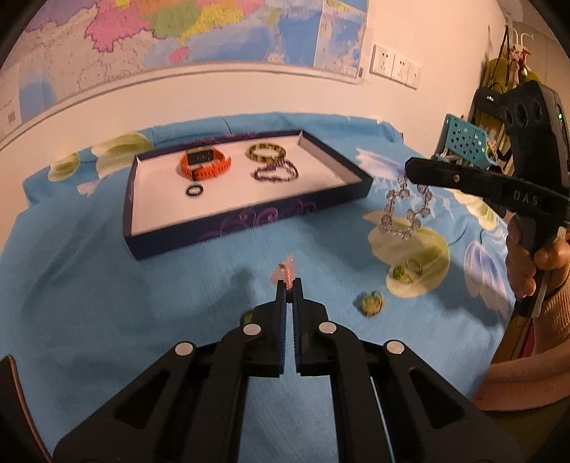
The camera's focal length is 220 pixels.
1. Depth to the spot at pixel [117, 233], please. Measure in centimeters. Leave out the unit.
18.4
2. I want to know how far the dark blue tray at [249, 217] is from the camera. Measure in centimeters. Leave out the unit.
20.8
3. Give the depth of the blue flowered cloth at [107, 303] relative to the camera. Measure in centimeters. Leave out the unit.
13.0
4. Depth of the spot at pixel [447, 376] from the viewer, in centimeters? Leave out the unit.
11.6
